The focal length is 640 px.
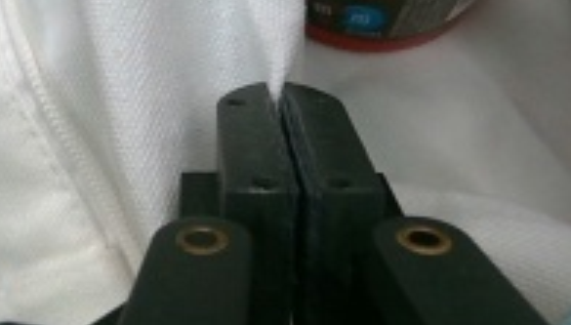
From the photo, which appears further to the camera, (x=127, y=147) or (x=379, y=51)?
(x=379, y=51)

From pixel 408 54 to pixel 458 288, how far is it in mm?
106

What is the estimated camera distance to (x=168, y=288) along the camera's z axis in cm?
6.3

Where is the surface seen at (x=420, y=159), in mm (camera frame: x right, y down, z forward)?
(31, -1, 153)

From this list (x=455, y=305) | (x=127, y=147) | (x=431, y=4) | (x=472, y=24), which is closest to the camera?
(x=455, y=305)

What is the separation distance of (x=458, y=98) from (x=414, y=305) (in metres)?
0.106

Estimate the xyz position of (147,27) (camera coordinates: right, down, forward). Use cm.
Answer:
(-2.0, -1.9, 8.8)

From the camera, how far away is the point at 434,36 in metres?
0.163

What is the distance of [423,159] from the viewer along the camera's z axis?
0.153 metres

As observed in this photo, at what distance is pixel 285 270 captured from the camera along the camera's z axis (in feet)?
0.264

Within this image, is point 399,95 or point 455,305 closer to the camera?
point 455,305

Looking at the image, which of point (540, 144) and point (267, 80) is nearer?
point (267, 80)

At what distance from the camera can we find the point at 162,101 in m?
0.091

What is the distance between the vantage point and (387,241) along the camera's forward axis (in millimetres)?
71

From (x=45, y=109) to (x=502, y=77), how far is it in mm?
110

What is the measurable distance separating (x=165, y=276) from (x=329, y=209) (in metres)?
0.022

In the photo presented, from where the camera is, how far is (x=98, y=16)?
87 mm

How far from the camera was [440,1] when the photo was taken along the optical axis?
0.471 ft

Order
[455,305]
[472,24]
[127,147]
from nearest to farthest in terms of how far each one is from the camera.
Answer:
[455,305] < [127,147] < [472,24]

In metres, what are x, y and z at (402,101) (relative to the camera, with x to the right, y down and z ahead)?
(0.028, -0.015, 0.158)

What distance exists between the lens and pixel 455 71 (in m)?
0.161

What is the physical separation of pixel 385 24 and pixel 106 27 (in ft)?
0.263
